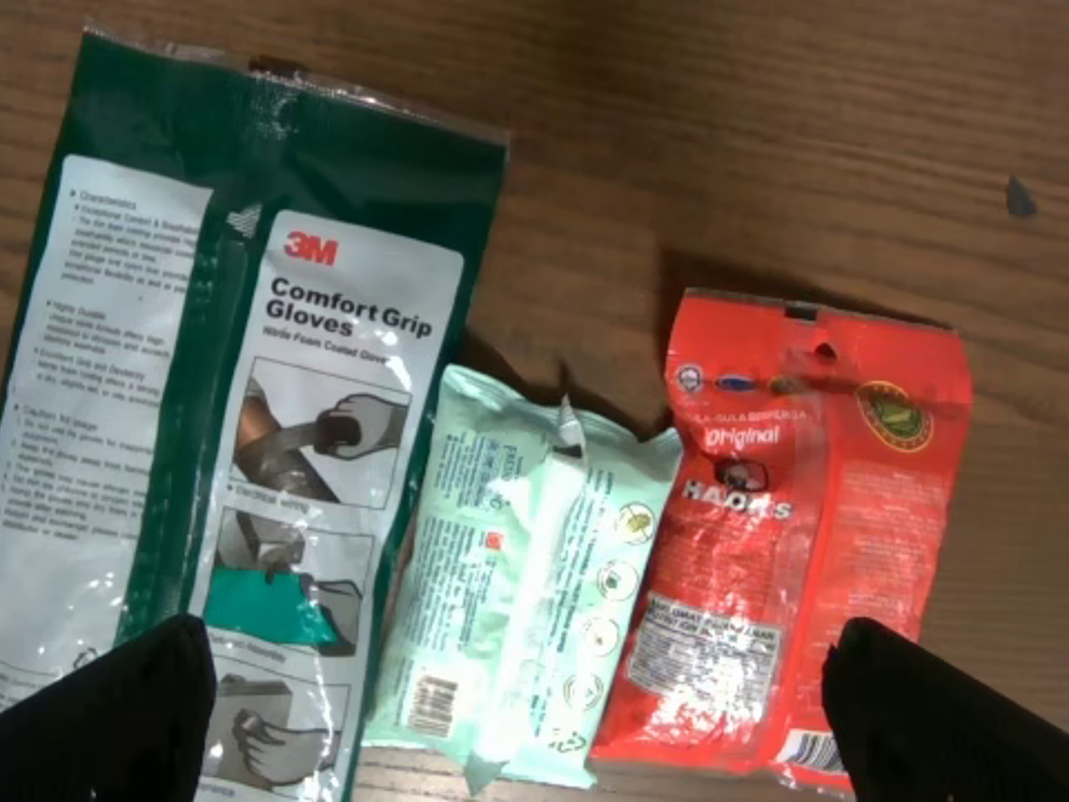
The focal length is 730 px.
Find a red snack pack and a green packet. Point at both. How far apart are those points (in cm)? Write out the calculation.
Red snack pack: pixel (818, 393), depth ~ 23.1 cm
Green packet: pixel (546, 486), depth ~ 22.5 cm
Difference across the image ~ 9.2 cm
Depth difference = 23.1 - 22.5 = 0.6 cm
Straight-line distance = sqrt(difference across the image**2 + depth difference**2) = sqrt(9.2**2 + 0.6**2) = 9.2 cm
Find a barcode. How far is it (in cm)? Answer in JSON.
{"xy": [433, 700], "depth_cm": 22.9}
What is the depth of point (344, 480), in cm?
22.6
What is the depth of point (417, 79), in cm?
24.1
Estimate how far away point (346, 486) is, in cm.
22.6
